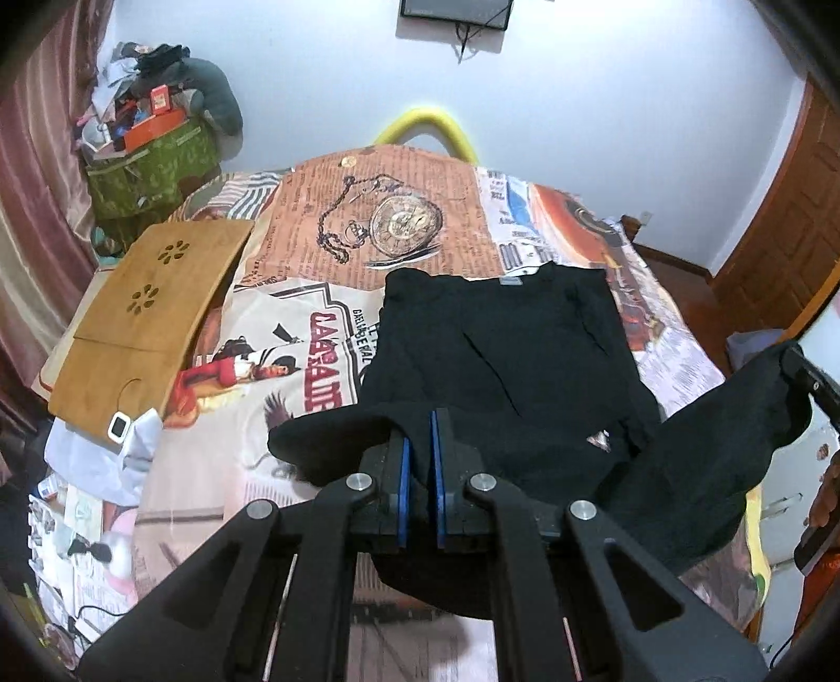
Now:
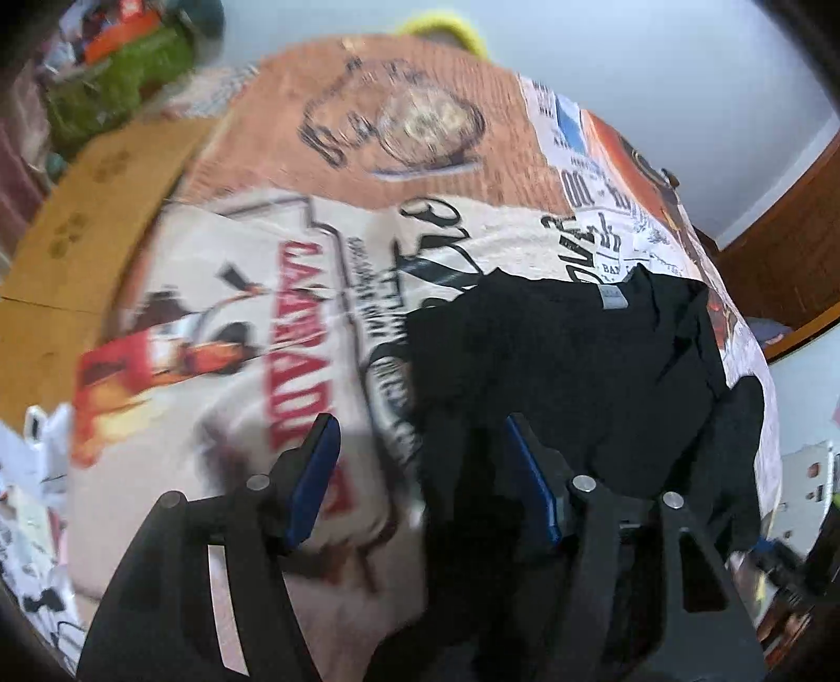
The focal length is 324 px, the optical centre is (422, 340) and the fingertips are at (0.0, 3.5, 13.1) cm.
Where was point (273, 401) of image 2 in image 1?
[308, 390]
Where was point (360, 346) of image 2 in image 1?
[356, 364]
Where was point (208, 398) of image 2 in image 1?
[272, 388]
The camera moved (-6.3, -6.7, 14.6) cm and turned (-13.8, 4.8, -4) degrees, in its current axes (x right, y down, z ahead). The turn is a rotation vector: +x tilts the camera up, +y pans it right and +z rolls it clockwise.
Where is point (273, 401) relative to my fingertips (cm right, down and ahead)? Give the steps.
Match in image 1: (308, 390)
Lens distortion: small
With the camera's turn undone = (308, 390) rotated by (13.8, -4.8, 4) degrees = (277, 303)
Disparity in y = 303 - 401 = -98 px
Pixels from centre = 303 - 340 = -37 px
Depth = (focal length * move down - pixels from centre * move ahead) / disparity = (324 * (-6.7) - (-37) * 14.6) / (-98) = (-2170.8 - (-540.2)) / (-98) = -1630.6 / (-98) = 16.6 cm
Right of the camera ~ -8.3 cm
Down from the camera ~ 3.4 cm
From the fingertips = (right, down, depth) - fingertips = (-8.3, 3.4, 16.6) - (0.0, 3.5, 13.1) = (-8.3, -0.1, 3.5) cm
Between the fingers? no
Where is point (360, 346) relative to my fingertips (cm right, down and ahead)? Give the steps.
Match in image 1: (356, 364)
Lens distortion: small
With the camera's turn undone = (356, 364) rotated by (13.8, -4.8, 4) degrees = (327, 279)
Disparity in y = 279 - 346 = -67 px
Pixels from centre = 279 - 340 = -61 px
Depth = (focal length * move down - pixels from centre * move ahead) / disparity = (324 * (-6.7) - (-61) * 14.6) / (-67) = (-2170.8 - (-890.6)) / (-67) = -1280.2 / (-67) = 19.1 cm
Right of the camera = (x - centre x) * depth / focal length = (360 - 422) * 19.1 / 324 = -3.7 cm
Down from the camera = (y - centre y) * depth / focal length = (346 - 340) * 19.1 / 324 = 0.4 cm
From the fingertips = (right, down, depth) - fingertips = (-3.7, 0.4, 19.1) - (0.0, 3.5, 13.1) = (-3.7, -3.1, 6.0) cm
Between the fingers? no
